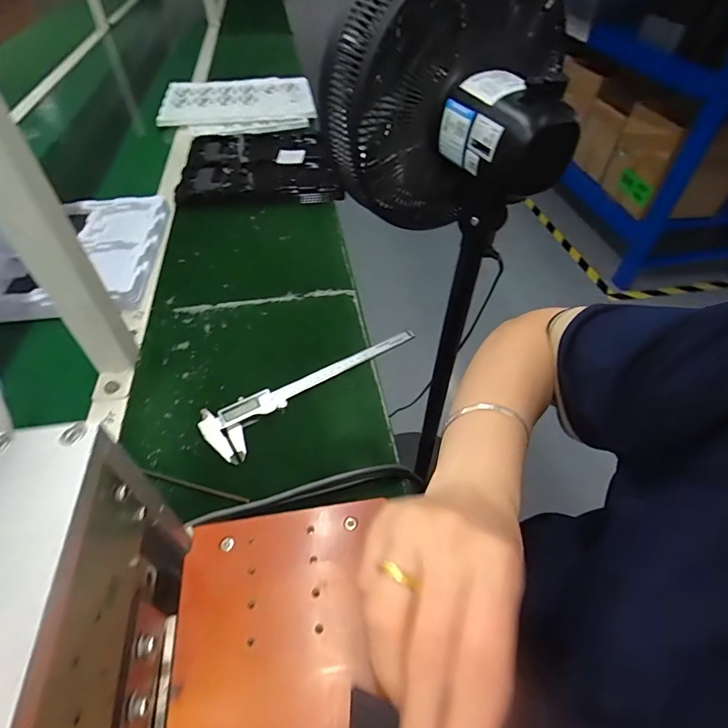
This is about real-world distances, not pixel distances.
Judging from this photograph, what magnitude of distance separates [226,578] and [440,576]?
170mm

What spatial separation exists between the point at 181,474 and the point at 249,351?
0.574 ft

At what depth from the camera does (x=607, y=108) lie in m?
1.749

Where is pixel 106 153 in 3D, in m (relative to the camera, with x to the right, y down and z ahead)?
(-1.285, -1.051, 2.143)

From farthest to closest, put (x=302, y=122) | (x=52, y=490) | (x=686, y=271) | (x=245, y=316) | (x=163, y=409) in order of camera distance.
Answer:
(x=686, y=271) > (x=302, y=122) > (x=245, y=316) > (x=163, y=409) > (x=52, y=490)

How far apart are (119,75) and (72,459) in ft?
7.240

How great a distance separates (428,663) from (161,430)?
1.337ft

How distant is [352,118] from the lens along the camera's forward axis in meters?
0.483

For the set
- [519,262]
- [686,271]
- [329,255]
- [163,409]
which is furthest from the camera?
[686,271]

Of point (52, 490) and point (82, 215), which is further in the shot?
point (82, 215)

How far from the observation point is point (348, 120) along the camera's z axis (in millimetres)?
485

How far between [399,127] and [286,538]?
0.507 metres

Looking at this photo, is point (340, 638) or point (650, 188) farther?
point (650, 188)

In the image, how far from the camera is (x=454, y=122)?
0.496 m

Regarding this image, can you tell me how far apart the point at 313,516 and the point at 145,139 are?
237.3 centimetres

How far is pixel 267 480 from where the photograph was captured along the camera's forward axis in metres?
0.432

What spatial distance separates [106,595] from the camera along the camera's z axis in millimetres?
191

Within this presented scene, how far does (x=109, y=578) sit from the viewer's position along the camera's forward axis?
0.196 metres

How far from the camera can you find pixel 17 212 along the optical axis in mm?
368

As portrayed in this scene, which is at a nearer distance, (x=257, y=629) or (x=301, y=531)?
(x=257, y=629)

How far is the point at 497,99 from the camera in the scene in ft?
1.550

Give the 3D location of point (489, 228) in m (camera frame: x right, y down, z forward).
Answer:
(0.175, -0.189, 0.599)

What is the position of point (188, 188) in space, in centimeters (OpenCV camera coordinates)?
(-32.2, -32.2, 78.7)
